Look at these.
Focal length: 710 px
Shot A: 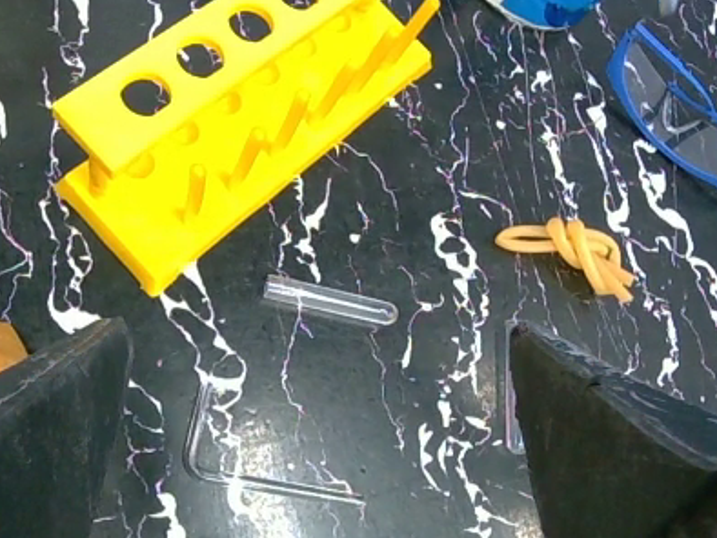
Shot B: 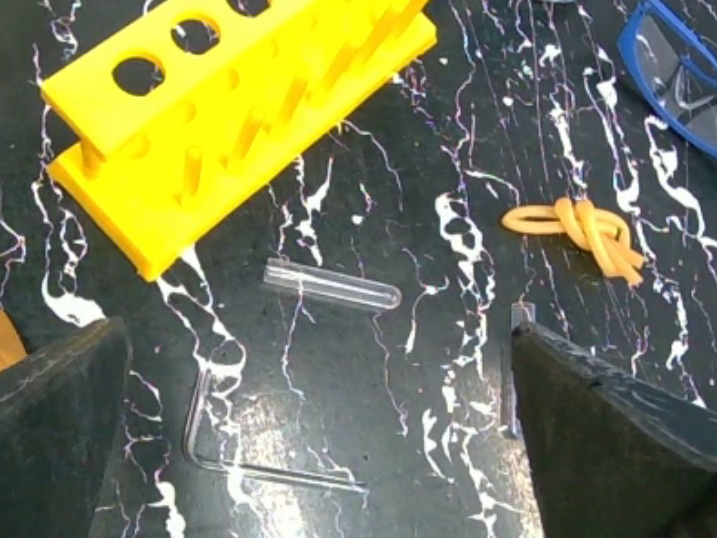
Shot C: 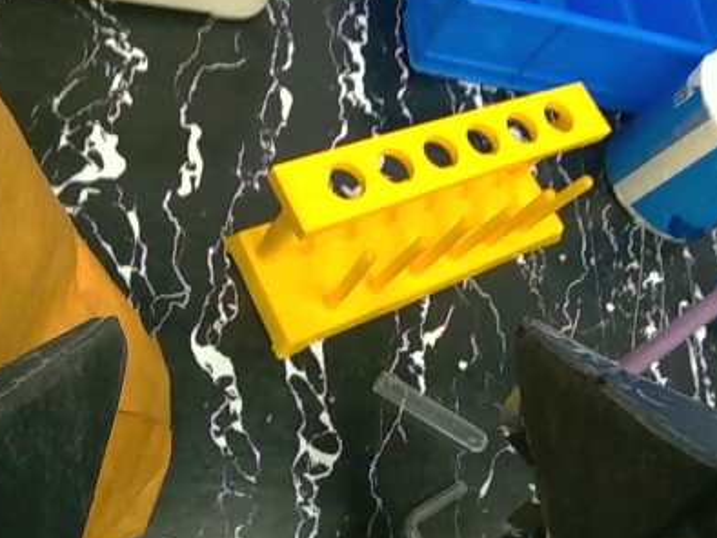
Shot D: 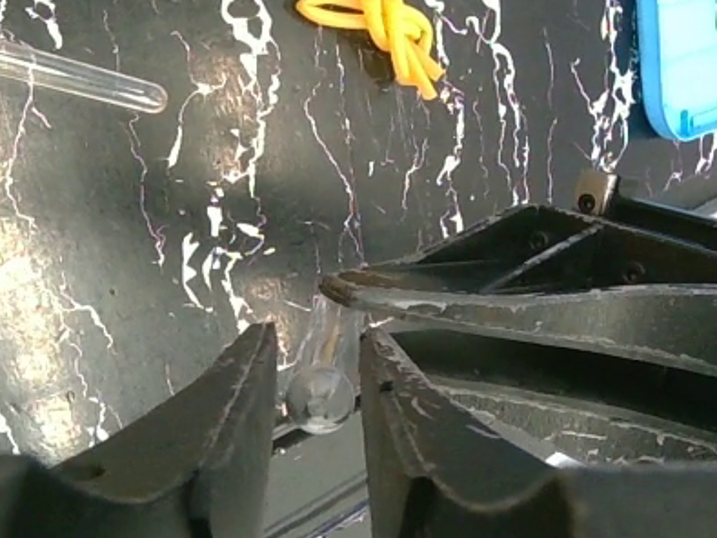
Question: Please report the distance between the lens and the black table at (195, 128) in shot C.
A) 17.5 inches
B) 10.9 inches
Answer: A)

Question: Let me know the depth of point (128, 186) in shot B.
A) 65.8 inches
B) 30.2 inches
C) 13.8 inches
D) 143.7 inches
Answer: C)

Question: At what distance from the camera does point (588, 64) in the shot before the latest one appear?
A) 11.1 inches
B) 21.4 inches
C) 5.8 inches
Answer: B)

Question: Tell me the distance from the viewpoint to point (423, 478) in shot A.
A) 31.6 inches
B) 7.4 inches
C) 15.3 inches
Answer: C)

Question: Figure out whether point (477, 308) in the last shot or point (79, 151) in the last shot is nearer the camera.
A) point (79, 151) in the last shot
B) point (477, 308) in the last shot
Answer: B)

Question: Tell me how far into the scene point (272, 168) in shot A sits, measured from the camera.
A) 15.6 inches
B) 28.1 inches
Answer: A)

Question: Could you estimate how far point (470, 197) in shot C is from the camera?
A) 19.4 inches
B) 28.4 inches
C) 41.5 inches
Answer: A)

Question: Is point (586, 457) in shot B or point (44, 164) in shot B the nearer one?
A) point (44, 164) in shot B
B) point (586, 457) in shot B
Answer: B)

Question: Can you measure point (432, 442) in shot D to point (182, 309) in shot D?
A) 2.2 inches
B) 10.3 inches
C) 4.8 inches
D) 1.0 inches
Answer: B)

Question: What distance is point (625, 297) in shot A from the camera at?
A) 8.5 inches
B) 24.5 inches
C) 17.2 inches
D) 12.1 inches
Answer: C)

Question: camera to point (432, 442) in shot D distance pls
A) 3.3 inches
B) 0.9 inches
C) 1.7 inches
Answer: A)

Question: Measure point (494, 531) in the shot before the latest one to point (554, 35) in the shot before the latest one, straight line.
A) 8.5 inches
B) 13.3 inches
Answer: B)

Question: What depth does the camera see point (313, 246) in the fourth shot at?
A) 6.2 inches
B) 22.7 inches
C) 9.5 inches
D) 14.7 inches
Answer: D)

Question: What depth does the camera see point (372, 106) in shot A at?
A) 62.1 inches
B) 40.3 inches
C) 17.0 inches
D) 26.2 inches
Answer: C)

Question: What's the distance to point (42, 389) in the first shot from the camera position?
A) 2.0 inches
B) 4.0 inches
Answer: B)

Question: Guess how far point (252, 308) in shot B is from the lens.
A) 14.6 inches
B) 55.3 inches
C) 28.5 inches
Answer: A)

